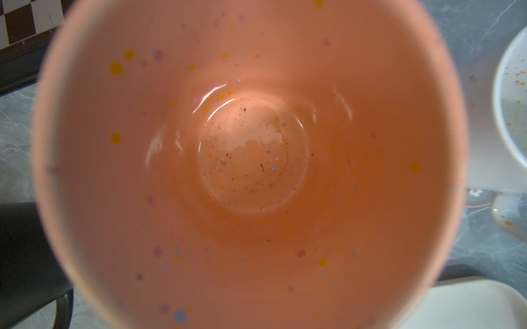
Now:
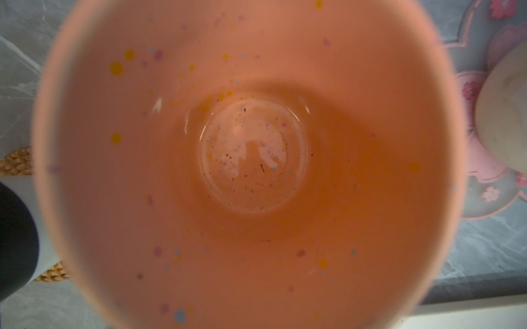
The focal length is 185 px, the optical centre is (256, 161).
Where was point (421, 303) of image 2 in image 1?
hidden
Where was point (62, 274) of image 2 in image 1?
hidden
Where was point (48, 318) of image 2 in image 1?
[93, 314]
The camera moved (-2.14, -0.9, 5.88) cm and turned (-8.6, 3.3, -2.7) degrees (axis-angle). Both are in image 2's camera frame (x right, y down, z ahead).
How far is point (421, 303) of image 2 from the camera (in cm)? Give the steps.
Match in image 1: hidden, so can't triangulate
Estimated depth ≈ 14.4 cm
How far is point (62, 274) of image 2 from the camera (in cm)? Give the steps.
Match in image 1: hidden, so can't triangulate
Estimated depth ≈ 15.8 cm
